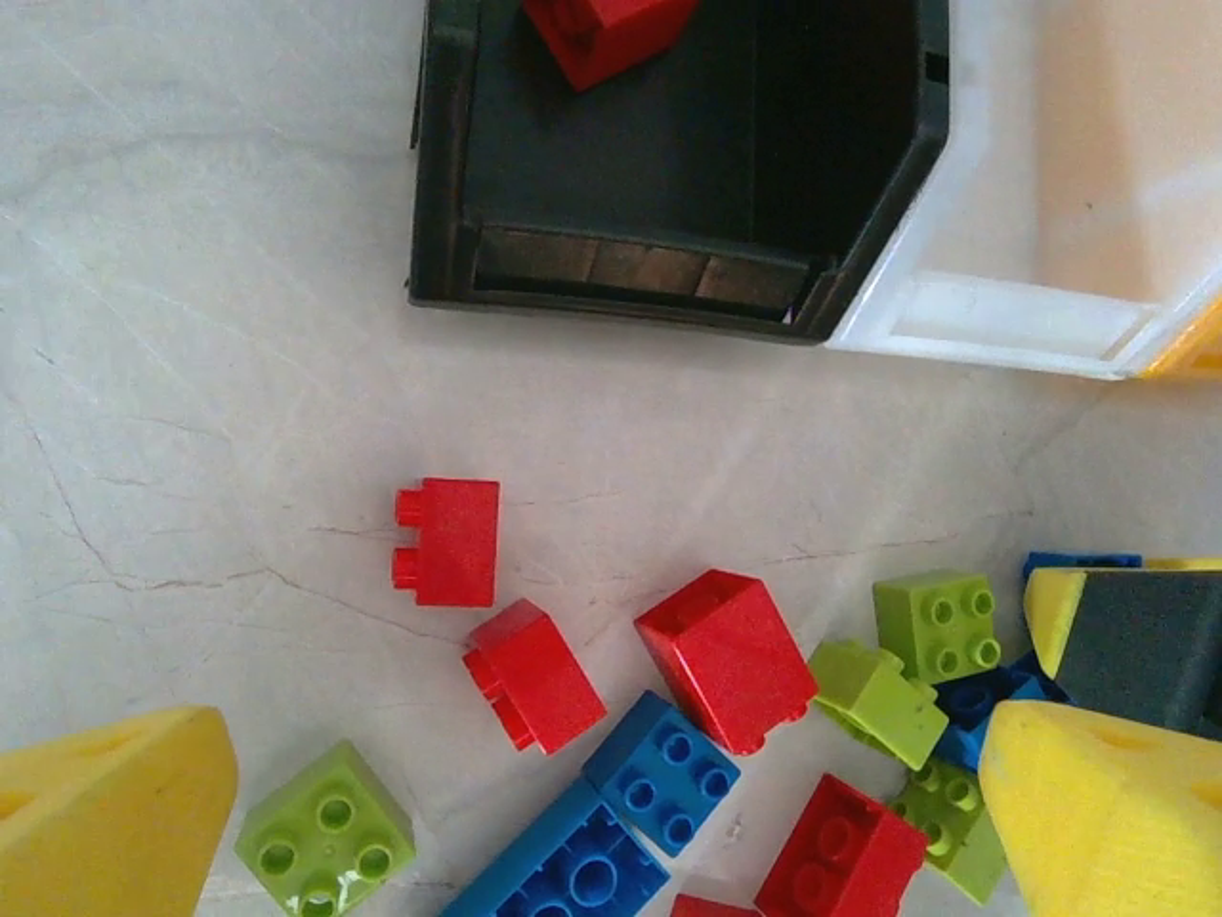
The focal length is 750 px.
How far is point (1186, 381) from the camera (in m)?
0.306
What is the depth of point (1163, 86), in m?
0.242
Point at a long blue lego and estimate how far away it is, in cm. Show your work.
Pixel: (663, 778)
Opposite edges: (612, 733), (709, 814)
Size in the image = √((709 - 612)² + (814 - 733)²) = 126 px
True size ≈ 3.5 cm
Distance from the camera = focal length · true size / size in the image = 750 · 3.5 / 126 = 20.8 cm
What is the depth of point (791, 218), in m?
0.224
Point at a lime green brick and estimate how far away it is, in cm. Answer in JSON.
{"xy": [888, 711], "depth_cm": 22.0}
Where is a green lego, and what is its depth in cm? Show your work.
Pixel: (936, 616)
Opposite edges: (878, 636), (991, 618)
Size in the image = √((991 - 878)² + (636 - 618)²) = 114 px
True size ≈ 3.7 cm
Distance from the camera = focal length · true size / size in the image = 750 · 3.7 / 114 = 24.3 cm
